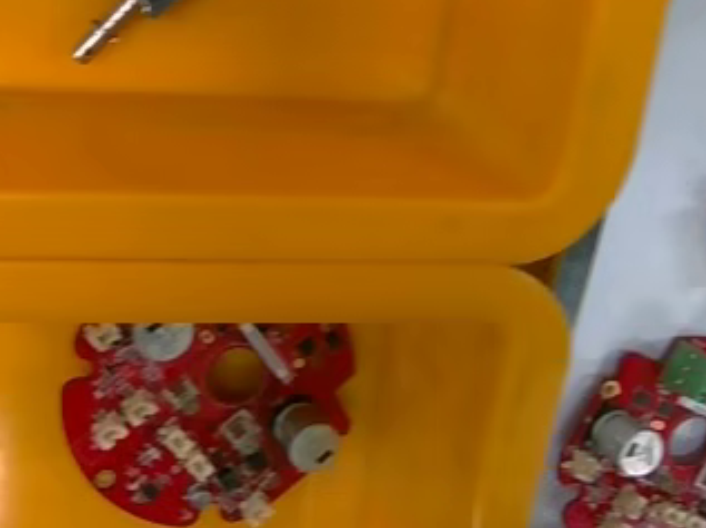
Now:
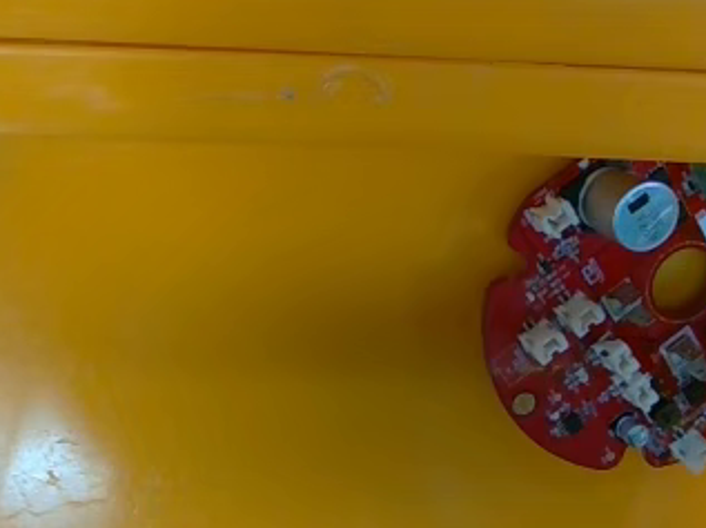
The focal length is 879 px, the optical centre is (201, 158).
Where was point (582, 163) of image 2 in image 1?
hidden
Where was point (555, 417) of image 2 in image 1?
[134, 488]
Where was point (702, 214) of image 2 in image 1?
[242, 324]
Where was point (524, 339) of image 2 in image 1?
[98, 427]
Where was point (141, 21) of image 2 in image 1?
out of view
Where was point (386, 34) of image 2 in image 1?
out of view
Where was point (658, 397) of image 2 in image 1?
[215, 468]
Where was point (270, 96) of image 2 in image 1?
out of view
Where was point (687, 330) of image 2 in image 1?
[243, 412]
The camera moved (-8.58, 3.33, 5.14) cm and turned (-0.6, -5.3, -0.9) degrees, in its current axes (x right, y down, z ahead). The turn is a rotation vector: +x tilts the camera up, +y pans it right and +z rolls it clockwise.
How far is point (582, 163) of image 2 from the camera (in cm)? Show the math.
Match in image 1: hidden, so can't triangulate
Depth ≈ 20.3 cm
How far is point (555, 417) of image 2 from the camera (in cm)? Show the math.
Match in image 1: (134, 488)
Lens distortion: small
With the camera's turn undone = (134, 488) rotated by (0.6, 5.3, 0.9) degrees = (210, 476)
Disparity in x = 210 - 555 = -345 px
Pixels from centre = 210 - 201 = 9 px
Depth = (focal length * move right - pixels from centre * move ahead) / disparity = (879 * (-8.58) - 9 * 5.14) / (-345) = (-7541.82 - 46.26) / (-345) = -7588.08 / (-345) = 22.0 cm
